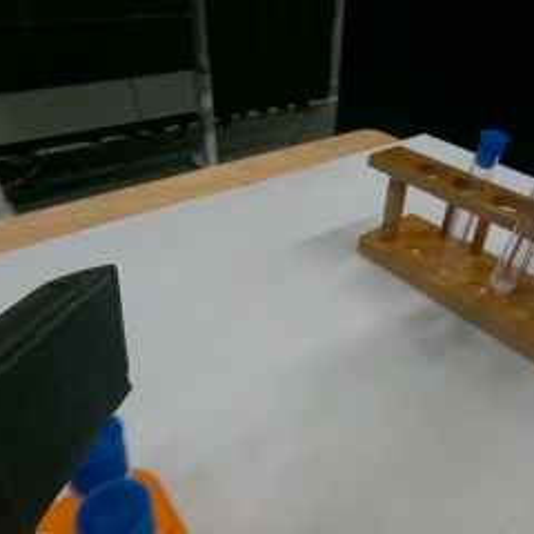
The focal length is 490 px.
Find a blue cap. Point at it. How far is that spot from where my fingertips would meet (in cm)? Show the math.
Where the fingertips would meet: at (352, 300), depth ≈ 11.4 cm
Blue cap: at (105, 506), depth ≈ 10.8 cm
Ahead = object depth − fingertip depth = 10.8 − 11.4 = -0.6 cm
Right of the fingertips ≈ -5.6 cm
Down from the fingertips ≈ 4.6 cm
Total distance = √(ahead² + right² + down²) = √((-0.6)² + (-5.6)² + 4.6²) = 7.3 cm
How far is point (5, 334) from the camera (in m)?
0.063
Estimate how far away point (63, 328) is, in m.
0.068
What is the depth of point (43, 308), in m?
0.070
